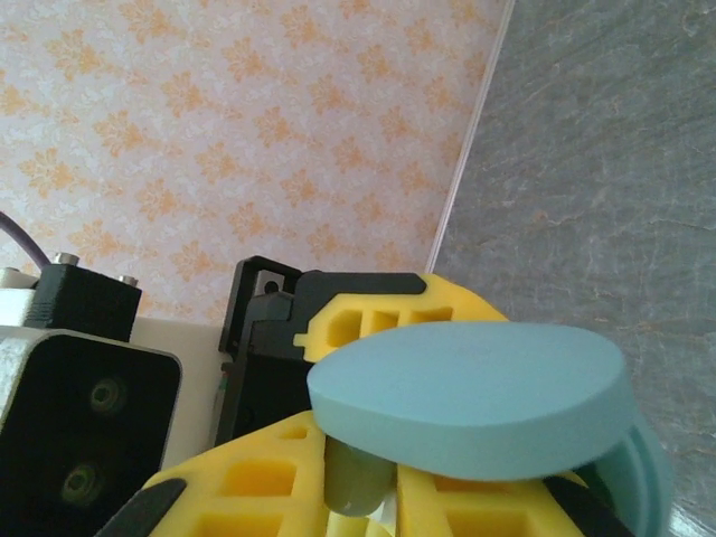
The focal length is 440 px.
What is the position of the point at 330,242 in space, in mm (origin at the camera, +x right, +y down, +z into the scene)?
(-51, -36, 705)

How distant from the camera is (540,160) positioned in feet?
1.789

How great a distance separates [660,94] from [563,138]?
4.30 inches

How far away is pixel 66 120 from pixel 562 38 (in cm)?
62.3

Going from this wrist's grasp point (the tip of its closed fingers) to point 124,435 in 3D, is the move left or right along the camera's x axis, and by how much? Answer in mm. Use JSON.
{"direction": "left", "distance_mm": 55}

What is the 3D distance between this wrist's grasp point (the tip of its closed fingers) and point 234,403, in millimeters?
53

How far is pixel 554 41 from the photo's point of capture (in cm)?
56.4

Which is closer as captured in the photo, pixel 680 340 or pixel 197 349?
pixel 197 349

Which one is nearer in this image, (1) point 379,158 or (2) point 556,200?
(2) point 556,200

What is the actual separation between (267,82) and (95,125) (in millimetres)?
227

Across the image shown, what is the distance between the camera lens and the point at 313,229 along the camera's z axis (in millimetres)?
688

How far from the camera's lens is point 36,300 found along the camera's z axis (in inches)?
3.96

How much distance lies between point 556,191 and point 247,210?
1.363 ft

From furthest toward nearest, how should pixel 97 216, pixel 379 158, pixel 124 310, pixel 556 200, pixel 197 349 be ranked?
pixel 379 158, pixel 97 216, pixel 556 200, pixel 197 349, pixel 124 310

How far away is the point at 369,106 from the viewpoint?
0.683m

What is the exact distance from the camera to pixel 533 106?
57.5cm

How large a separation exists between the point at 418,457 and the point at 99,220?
612mm

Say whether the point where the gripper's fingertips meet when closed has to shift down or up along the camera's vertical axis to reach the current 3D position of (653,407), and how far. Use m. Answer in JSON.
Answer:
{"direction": "down", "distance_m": 0.090}

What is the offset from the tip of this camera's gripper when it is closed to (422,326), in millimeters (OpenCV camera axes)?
(13, -22, 3)

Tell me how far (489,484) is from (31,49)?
0.646 m

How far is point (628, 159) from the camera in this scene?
445 millimetres

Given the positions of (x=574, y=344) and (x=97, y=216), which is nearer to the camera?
(x=574, y=344)

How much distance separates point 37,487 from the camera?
8.4 centimetres

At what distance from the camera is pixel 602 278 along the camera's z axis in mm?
445

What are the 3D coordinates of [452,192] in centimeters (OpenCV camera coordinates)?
(14.4, -11.5, 69.9)

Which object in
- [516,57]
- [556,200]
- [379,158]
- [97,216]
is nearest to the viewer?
[556,200]

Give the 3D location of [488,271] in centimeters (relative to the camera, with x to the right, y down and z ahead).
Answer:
(16.9, 0.9, 58.8)
